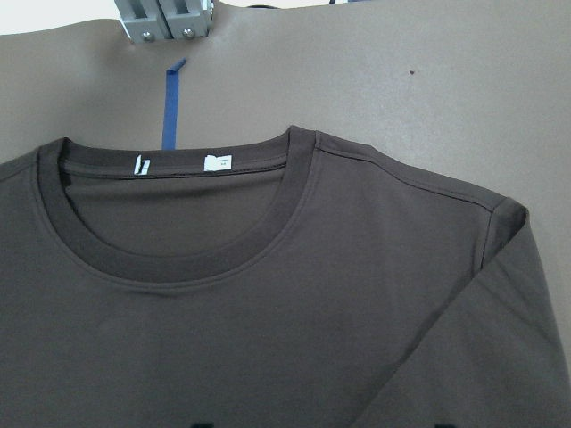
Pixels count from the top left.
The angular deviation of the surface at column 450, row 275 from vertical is 90 deg.
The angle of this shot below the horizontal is 71 deg.
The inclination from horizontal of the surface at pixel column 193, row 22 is 88 deg.
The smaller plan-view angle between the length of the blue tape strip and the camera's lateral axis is 89 deg.
